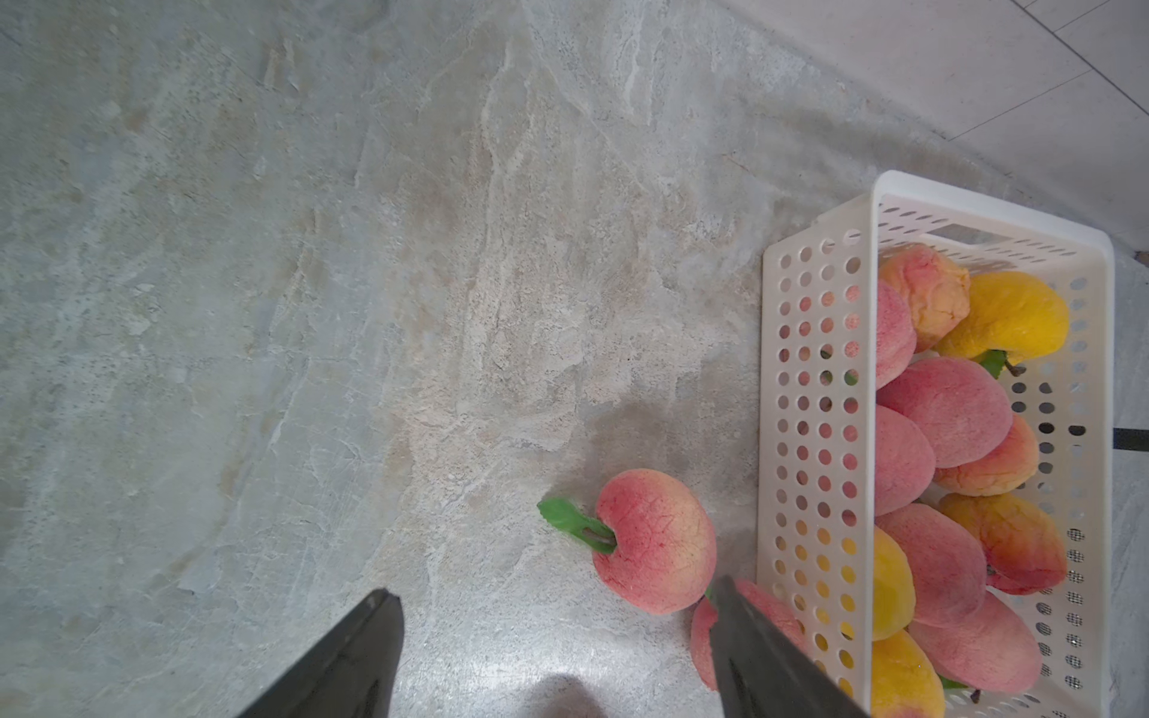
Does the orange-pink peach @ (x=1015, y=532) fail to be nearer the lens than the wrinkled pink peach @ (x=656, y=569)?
Yes
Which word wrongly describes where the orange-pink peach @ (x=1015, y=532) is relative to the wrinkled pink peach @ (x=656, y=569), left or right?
Left
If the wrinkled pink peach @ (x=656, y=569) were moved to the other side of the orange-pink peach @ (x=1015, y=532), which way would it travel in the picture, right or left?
Right
